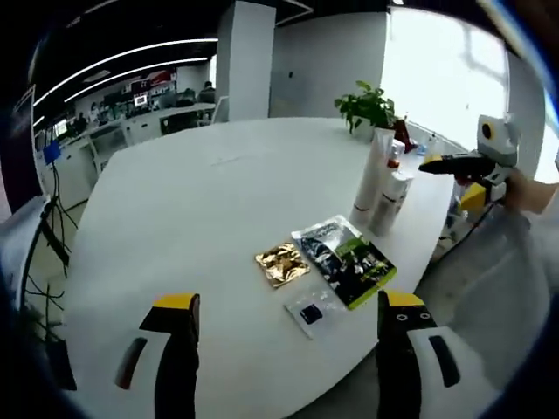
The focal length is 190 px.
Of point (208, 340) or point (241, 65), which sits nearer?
point (208, 340)

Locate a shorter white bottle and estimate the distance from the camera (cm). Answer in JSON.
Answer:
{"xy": [389, 201], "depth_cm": 28.1}

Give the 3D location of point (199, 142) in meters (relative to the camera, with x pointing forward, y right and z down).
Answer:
(0.701, -0.360, -0.285)

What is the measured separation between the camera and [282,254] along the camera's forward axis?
281mm

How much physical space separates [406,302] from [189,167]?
0.586 meters

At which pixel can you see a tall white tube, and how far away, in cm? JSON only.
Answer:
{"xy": [371, 179], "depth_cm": 29.4}

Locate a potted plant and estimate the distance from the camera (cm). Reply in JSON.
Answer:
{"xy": [367, 106], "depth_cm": 81.8}

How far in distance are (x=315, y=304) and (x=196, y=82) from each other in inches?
231.69

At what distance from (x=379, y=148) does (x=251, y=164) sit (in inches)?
14.70

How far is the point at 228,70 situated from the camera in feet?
6.867

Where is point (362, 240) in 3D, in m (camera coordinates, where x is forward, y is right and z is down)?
(0.309, 0.141, 0.057)

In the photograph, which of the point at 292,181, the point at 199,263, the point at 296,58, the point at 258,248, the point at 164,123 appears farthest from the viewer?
the point at 164,123

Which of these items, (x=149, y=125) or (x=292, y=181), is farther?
(x=149, y=125)

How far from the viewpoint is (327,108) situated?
8.534 ft

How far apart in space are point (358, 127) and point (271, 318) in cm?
104.8

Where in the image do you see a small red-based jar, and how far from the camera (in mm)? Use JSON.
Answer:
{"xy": [396, 154], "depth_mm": 294}

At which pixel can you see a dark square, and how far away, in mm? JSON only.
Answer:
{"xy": [311, 312], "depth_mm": 206}

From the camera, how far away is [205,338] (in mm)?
164

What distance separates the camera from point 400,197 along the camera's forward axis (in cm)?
28.4

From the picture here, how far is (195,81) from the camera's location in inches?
154.72

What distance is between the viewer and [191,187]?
41.6 centimetres

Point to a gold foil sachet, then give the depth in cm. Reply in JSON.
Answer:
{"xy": [282, 263], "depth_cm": 26.7}

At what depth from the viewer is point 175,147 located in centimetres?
65.3
